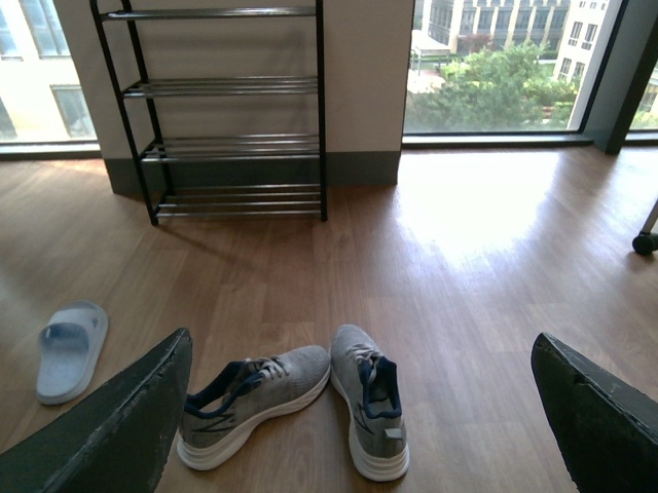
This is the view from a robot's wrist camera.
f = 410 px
1. With the surface at (414, 391) as zero, what's the depth of the surface at (607, 331), in centimetres? A rough figure will do.
Looks like 11 centimeters.
2. With the surface at (268, 81) as zero, what's the depth of the surface at (573, 185), in centimetres? A rough figure will do.
Looks like 22 centimeters.
3. With the surface at (15, 384) as zero, what's the depth of the surface at (174, 142), in centimetres? A rough figure will do.
Looks like 55 centimeters.
4. Is the surface at (248, 299) more than 200 centimeters from where the picture was taken? Reply YES or NO.
NO
5. How far off is the surface at (174, 142) from the surface at (414, 391), in centimetres? A rough figure will do.
Around 101 centimeters.
